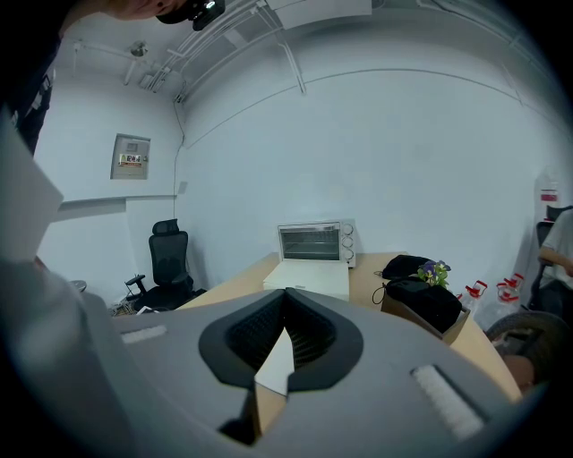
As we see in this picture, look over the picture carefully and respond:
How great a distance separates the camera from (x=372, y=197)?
0.768m

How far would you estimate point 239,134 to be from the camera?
109.8 centimetres

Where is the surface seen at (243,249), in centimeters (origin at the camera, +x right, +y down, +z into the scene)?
(-40.1, 23.3, 123.3)

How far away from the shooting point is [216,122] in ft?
3.932

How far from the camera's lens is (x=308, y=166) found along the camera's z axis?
0.901 metres

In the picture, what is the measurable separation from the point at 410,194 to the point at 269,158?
40.46 inches

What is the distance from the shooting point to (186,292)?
3.277 feet

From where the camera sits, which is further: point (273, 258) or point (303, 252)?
point (273, 258)

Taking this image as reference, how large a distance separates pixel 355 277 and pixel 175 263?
161.6 centimetres

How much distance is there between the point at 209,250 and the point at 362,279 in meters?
1.549

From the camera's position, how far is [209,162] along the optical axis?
129.8cm

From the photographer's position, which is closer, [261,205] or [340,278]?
[340,278]

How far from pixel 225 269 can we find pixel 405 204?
1718 mm

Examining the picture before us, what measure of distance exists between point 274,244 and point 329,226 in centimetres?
57.4

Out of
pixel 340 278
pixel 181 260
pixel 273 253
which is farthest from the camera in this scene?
pixel 181 260

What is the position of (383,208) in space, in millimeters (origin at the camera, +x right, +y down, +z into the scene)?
(614, -99, 747)

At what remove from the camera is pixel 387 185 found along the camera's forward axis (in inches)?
28.31

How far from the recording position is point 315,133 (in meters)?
0.846

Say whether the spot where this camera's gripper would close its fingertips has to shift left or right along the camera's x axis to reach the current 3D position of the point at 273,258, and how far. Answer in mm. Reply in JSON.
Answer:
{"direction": "left", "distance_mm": 85}

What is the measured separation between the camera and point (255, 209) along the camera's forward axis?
1.120 m

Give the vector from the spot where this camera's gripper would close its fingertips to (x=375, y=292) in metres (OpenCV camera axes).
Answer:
(0.343, 0.202, 0.319)

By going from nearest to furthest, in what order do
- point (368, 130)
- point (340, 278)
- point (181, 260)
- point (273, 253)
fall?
point (340, 278)
point (368, 130)
point (273, 253)
point (181, 260)

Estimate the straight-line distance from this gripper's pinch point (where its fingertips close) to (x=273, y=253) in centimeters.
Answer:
98.7

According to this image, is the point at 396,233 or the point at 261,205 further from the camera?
the point at 261,205

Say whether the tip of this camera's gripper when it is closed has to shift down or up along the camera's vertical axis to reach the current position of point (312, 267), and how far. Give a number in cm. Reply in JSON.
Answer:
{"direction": "down", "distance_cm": 14.5}

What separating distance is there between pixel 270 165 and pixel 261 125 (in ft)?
1.292

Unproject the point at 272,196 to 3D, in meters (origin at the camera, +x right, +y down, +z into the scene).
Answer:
(-0.109, -0.221, 1.041)
